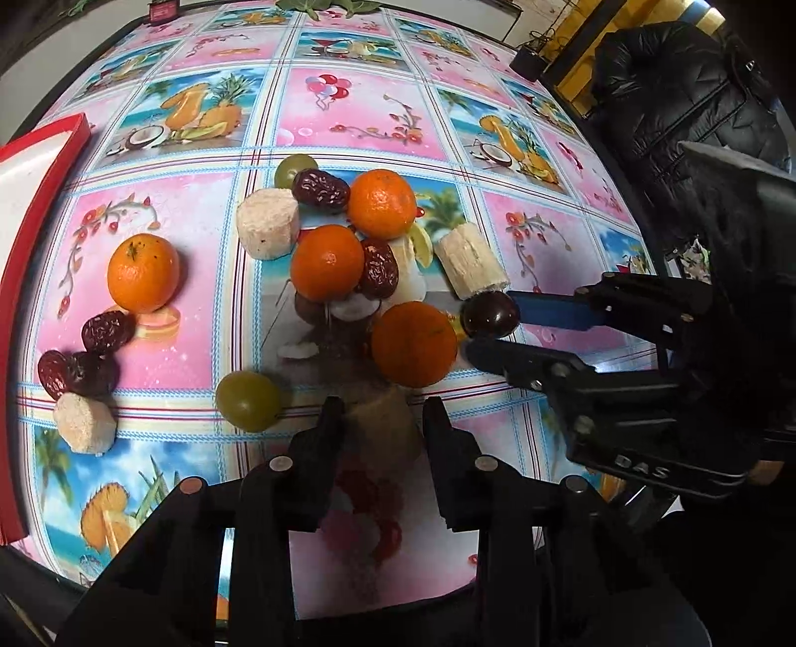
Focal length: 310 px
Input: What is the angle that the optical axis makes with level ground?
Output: about 64 degrees
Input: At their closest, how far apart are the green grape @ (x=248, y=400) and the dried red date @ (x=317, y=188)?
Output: about 3.0 inches
